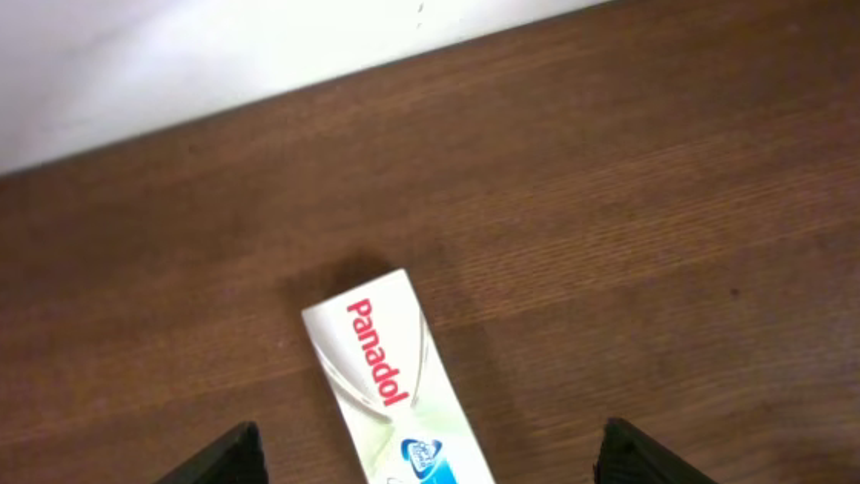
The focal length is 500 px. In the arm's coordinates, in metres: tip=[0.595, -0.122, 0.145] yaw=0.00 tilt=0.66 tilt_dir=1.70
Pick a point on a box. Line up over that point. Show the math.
Box: pixel (423, 461)
Spot straight below the gripper: (461, 404)
Error right in the picture: about -0.017 m
Error up in the picture: about -0.024 m
Picture right, in the arm's axes = (cos(yaw), sin(yaw)) = (cos(0.00), sin(0.00)) = (1.000, 0.000)
Picture up, in the arm's axes = (-sin(yaw), cos(yaw)) = (0.000, 1.000)
Move = error right * picture right + error up * picture up = -0.017 * (1.000, 0.000) + (-0.024) * (0.000, 1.000) = (-0.017, -0.024) m
Goal = tip + move = (0.595, -0.122) + (-0.017, -0.024) = (0.578, -0.146) m
Length of the move = sqrt((-0.017)^2 + (-0.024)^2) = 0.029 m
Already lined up (within 0.02 m)? 0.029 >= 0.02, so no
